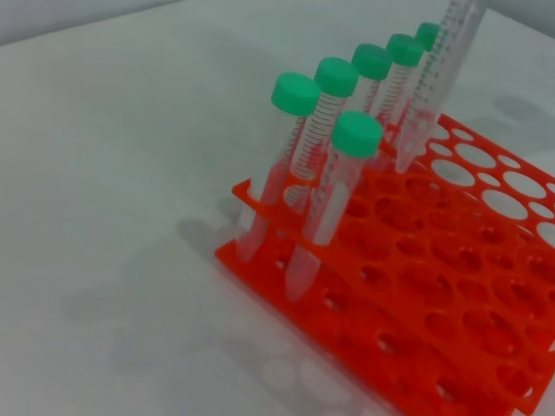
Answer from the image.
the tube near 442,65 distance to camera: 35.0 cm.
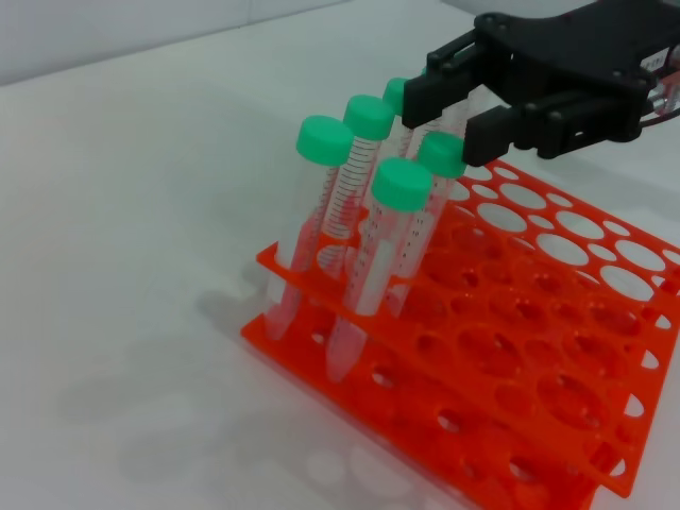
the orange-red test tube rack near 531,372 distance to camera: 26.4 cm.
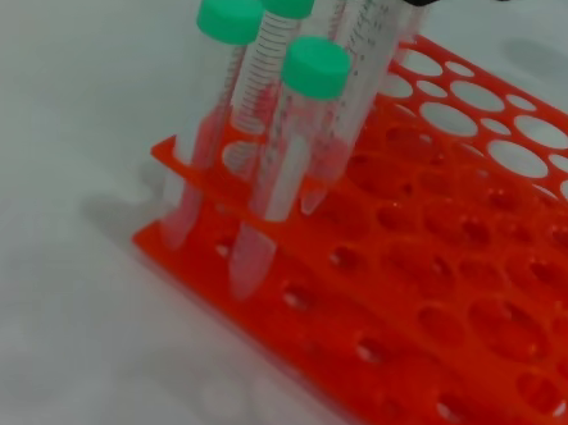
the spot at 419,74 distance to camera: 39.8 cm.
